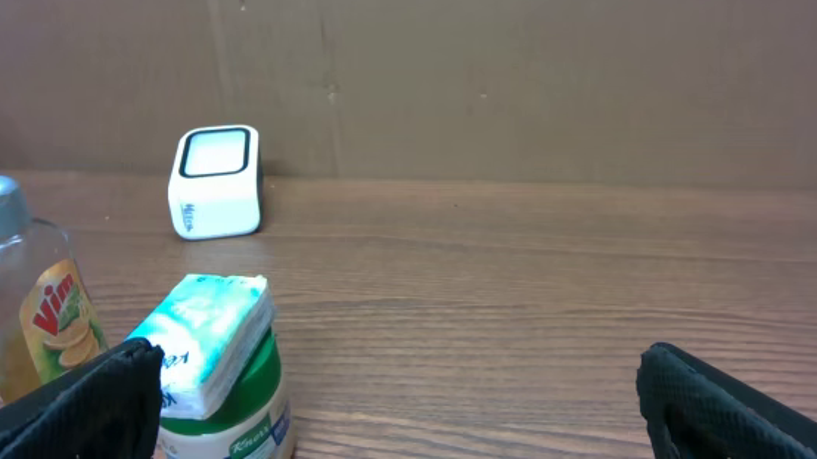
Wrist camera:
How far should you strafe to line up with the bottle near column 21, row 295 (meters)? No need to be exact.
0.21 metres left.

Project the fingertip-to-bottle near column 21, row 295 vector onto the approach axis: how long is it (meters)? No need to be exact.
0.13 metres.

